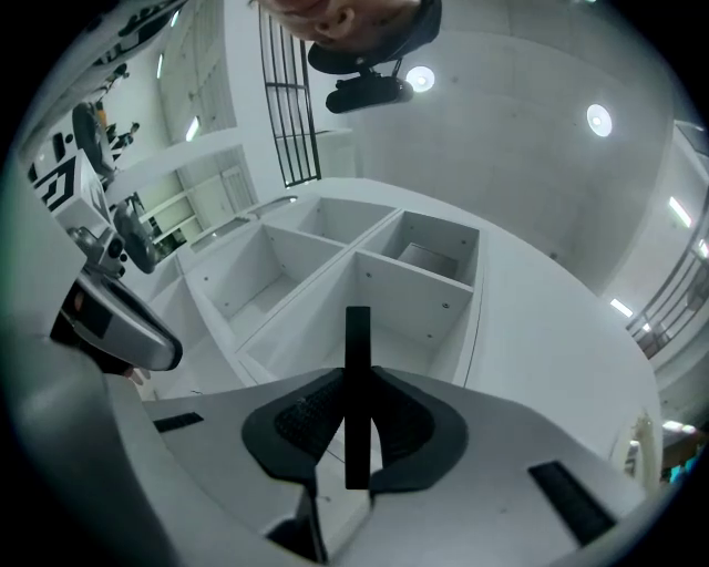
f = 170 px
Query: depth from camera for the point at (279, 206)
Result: 26.5 in.
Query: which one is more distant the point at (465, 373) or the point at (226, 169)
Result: The point at (226, 169).
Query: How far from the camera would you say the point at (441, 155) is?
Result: 98.6 in.
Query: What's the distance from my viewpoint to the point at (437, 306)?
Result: 13.1 in.
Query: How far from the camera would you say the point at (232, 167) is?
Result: 70.0 in.
